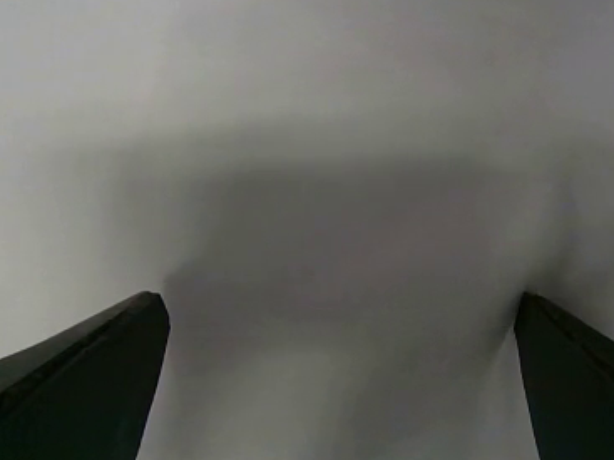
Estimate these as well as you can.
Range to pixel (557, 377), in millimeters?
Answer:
116
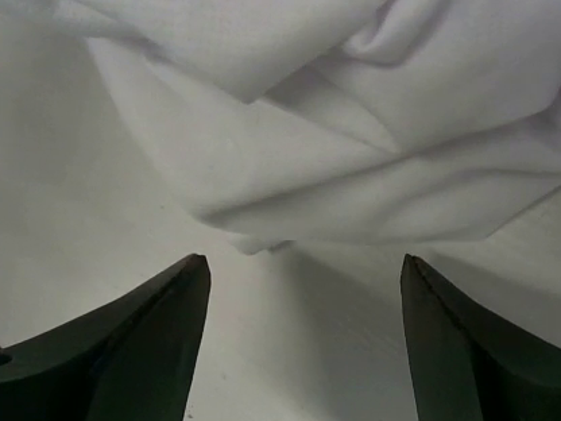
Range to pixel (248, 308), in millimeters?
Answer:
205
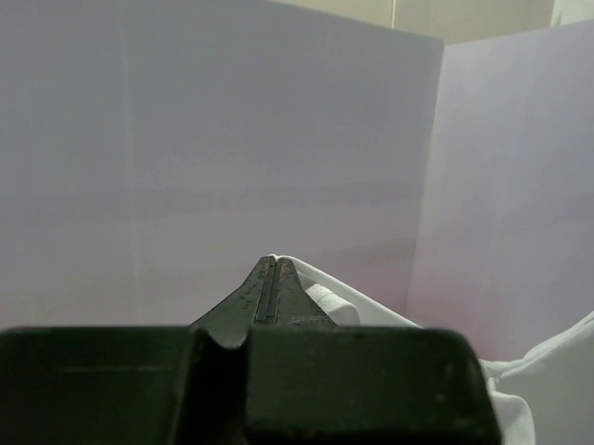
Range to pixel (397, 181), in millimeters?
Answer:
1051
